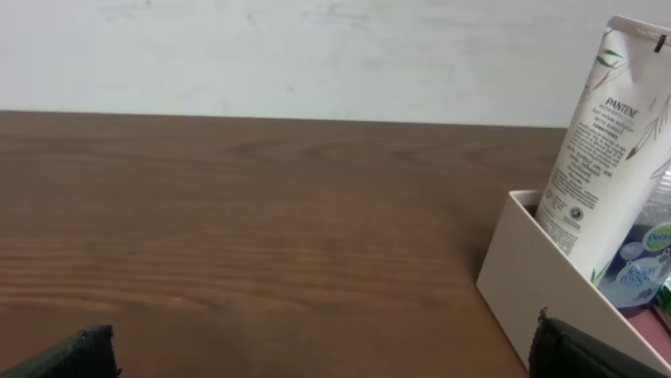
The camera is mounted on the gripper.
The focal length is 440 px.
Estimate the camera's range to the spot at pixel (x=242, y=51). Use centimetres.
It's roughly 55.4 cm from the lens.
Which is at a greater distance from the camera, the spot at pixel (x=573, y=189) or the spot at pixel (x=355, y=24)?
The spot at pixel (x=355, y=24) is further.
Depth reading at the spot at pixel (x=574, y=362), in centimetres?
Somewhere near 8.1 cm.
